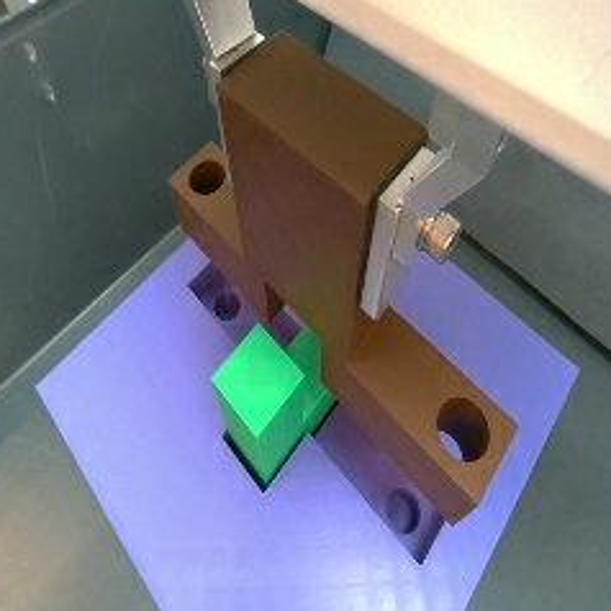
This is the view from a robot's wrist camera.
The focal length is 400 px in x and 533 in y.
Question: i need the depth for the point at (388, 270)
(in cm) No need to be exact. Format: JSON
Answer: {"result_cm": 12}

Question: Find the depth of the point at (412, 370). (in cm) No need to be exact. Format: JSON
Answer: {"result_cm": 16}

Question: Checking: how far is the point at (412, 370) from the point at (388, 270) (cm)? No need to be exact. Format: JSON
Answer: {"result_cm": 5}

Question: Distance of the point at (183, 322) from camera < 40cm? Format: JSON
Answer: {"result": true}

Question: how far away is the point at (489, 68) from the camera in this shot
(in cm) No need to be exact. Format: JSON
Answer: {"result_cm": 7}

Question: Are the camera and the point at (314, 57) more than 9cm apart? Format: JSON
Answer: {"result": true}

